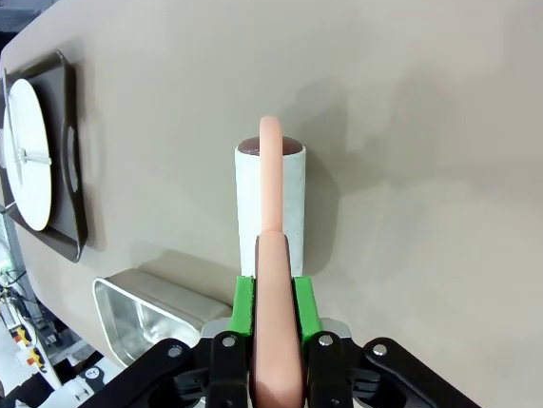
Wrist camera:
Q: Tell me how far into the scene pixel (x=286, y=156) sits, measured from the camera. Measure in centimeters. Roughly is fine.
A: The camera is 19 centimeters from pixel (x=286, y=156).
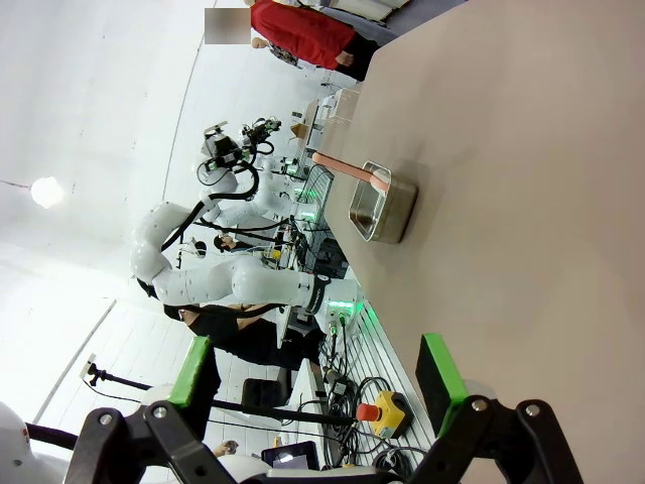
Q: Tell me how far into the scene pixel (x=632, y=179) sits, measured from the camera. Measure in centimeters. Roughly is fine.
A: The camera is 21 centimeters from pixel (x=632, y=179).
